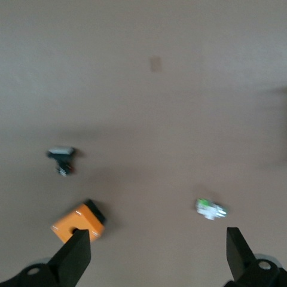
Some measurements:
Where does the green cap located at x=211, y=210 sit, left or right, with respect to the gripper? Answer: right
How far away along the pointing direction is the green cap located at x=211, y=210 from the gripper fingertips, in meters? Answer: 0.353 meters
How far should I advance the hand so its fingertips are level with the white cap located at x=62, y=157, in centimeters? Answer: 33.4 centimeters
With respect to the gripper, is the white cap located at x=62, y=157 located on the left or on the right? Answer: left
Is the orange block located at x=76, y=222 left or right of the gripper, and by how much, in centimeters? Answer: left: 20.0 centimeters
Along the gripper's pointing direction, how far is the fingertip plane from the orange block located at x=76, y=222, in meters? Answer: 0.322 meters
